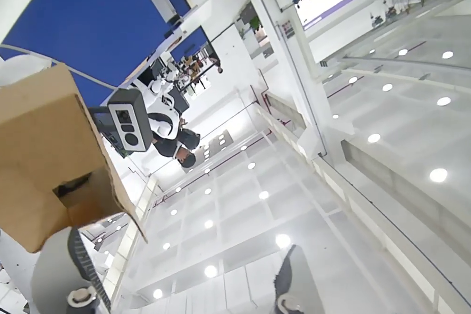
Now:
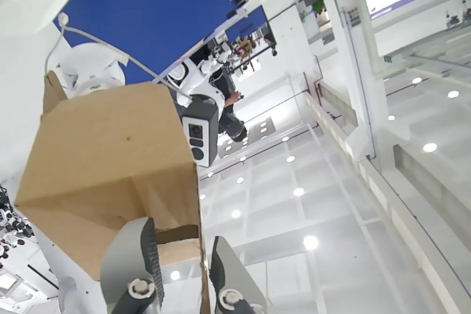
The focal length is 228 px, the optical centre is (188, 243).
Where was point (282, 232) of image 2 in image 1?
[255, 234]
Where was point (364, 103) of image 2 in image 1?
[309, 106]
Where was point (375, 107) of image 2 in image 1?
[319, 109]
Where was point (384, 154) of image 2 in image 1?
[334, 150]
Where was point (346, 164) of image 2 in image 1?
[302, 164]
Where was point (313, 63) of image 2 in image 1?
[258, 76]
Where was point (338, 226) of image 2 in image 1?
[304, 221]
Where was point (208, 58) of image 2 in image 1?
[157, 78]
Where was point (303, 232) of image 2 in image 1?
[274, 232]
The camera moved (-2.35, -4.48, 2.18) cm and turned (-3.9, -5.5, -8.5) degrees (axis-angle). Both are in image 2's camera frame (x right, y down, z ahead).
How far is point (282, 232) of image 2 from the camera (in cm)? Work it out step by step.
Match in image 1: (255, 234)
Lens distortion: small
Corrected for the turn = (255, 234) rotated by (3.9, 5.5, 8.5) degrees = (282, 230)
Parallax in y = 230 - 232 = -2 px, too small to triangulate
Estimated depth ~ 636.5 cm
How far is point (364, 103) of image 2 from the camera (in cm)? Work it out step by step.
Match in image 1: (309, 106)
Lens distortion: too large to triangulate
Estimated depth ~ 523.8 cm
